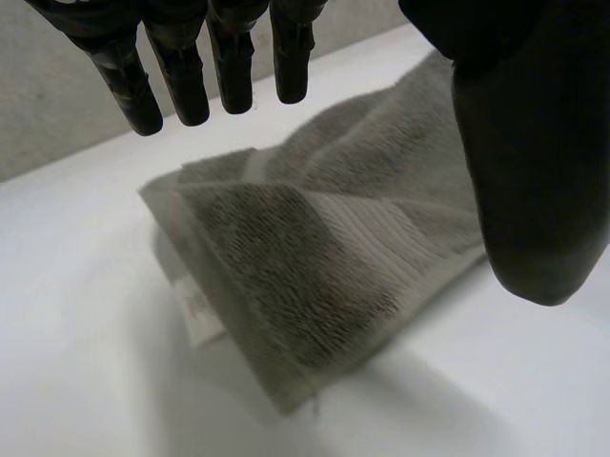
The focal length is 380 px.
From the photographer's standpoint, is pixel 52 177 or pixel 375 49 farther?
pixel 375 49

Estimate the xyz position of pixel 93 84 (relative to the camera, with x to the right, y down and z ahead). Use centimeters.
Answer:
(-36.2, -25.2, 63.3)

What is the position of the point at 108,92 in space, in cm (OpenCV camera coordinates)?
(-34.6, -24.3, 64.9)

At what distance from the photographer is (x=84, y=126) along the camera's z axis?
0.647 meters

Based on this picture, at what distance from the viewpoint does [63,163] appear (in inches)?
24.09

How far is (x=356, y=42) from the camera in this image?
2.949 feet

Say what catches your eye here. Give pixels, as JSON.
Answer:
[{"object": "small white label", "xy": [195, 314]}]

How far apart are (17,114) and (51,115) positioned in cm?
4.5

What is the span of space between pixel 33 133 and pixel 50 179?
12.2cm

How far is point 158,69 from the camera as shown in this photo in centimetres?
68.0

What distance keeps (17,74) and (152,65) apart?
20.4 centimetres

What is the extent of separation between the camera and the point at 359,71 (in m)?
0.672

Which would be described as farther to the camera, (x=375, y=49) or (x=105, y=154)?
(x=375, y=49)

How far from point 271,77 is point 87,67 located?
0.340 metres

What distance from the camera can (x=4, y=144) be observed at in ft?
1.947

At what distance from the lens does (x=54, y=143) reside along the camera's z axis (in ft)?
2.067

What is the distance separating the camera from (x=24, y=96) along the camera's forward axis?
1.926 feet
